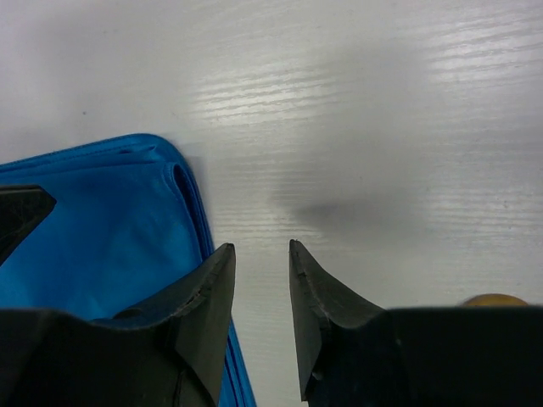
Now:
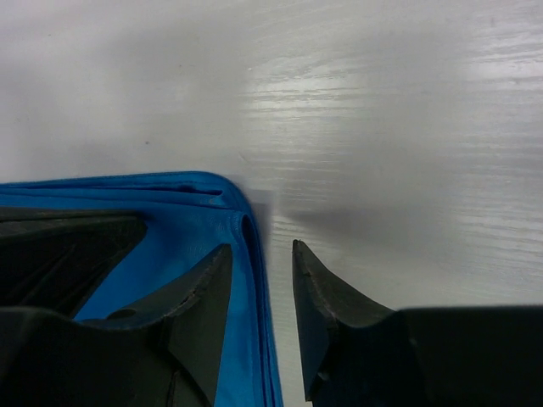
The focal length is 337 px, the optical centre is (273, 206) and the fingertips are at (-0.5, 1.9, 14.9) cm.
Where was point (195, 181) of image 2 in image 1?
[132, 143]
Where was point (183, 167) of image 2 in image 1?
[120, 132]
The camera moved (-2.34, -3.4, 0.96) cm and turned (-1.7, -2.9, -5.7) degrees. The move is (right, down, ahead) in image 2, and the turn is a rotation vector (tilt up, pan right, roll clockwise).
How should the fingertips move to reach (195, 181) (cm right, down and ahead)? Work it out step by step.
In image 1: (132, 143)
Lens distortion: small
Without the rotation = (132, 143) rotated by (1.7, 2.9, 5.7) degrees = (158, 121)
Shift in y = 121 − 181 = -60 px
Pixels from centre = 121 − 206 = -85 px
Depth = (focal length × move down − pixels from centre × move ahead) / shift = (337 × (-3.4) − (-85) × 0.96) / (-60) = (-1145.8 − (-81.6)) / (-60) = -1064.2 / (-60) = 17.7 cm
Right of the camera = (x − centre x) × depth / focal length = (195 − 273) × 17.7 / 337 = -4.1 cm
Down from the camera = (y − centre y) × depth / focal length = (181 − 206) × 17.7 / 337 = -1.3 cm
From the fingertips = (right, down, depth) − fingertips = (-4.1, -1.3, 17.7) − (-0.5, 1.9, 14.9) = (-3.6, -3.2, 2.8) cm
Is that point where the fingertips would close? no
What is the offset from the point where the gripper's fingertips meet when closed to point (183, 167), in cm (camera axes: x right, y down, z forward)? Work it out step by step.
In image 1: (120, 132)
Lens distortion: small
Without the rotation = (120, 132) rotated by (1.7, 2.9, 5.7) degrees = (147, 109)
Shift in y = 109 − 167 = -58 px
Pixels from centre = 109 − 206 = -97 px
Depth = (focal length × move down − pixels from centre × move ahead) / shift = (337 × (-3.4) − (-97) × 0.96) / (-58) = (-1145.8 − (-93.12)) / (-58) = -1052.68 / (-58) = 18.1 cm
Right of the camera = (x − centre x) × depth / focal length = (183 − 273) × 18.1 / 337 = -4.8 cm
Down from the camera = (y − centre y) × depth / focal length = (167 − 206) × 18.1 / 337 = -2.1 cm
From the fingertips = (right, down, depth) − fingertips = (-4.8, -2.1, 18.1) − (-0.5, 1.9, 14.9) = (-4.3, -4.0, 3.2) cm
Is that point where the fingertips would close? no
